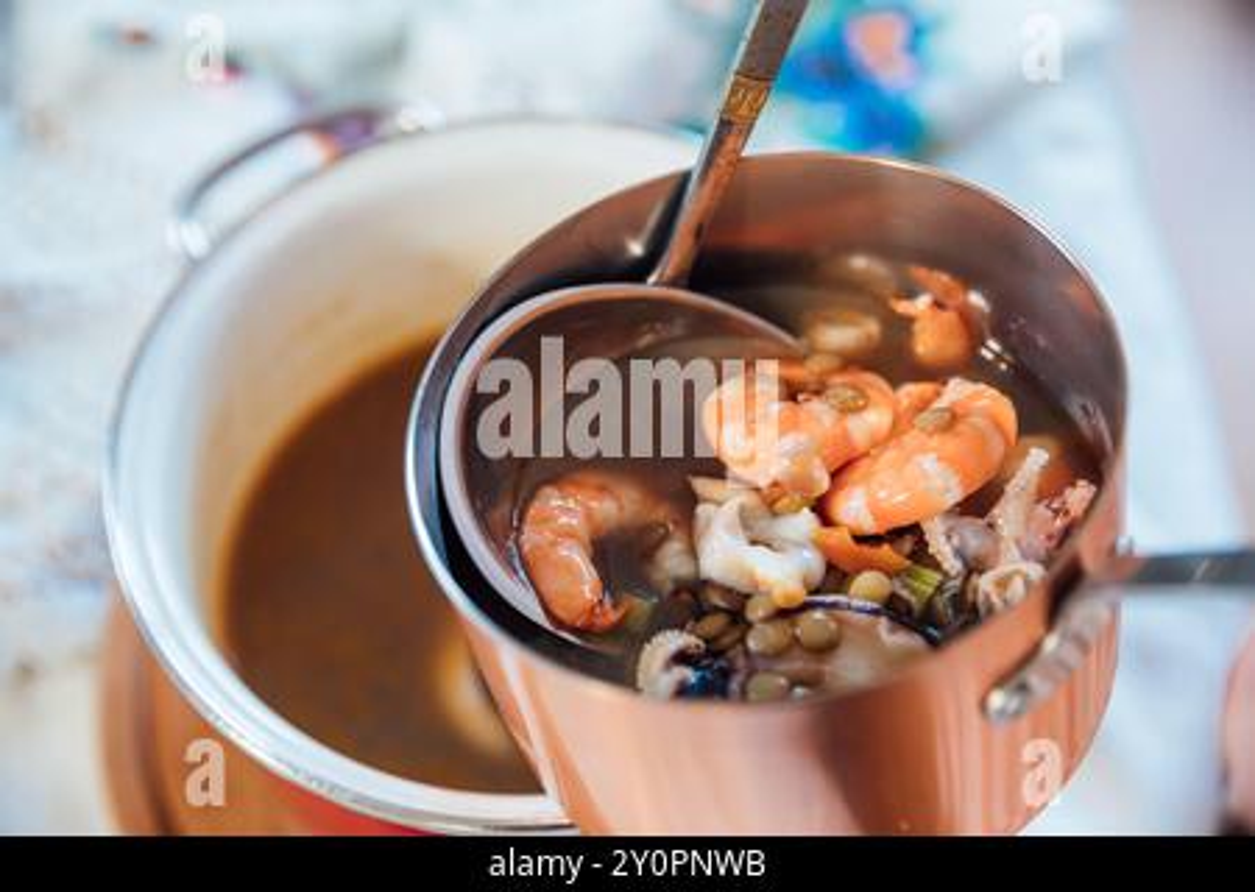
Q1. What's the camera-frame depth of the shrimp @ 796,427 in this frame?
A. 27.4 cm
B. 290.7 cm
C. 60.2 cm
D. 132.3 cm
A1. C.

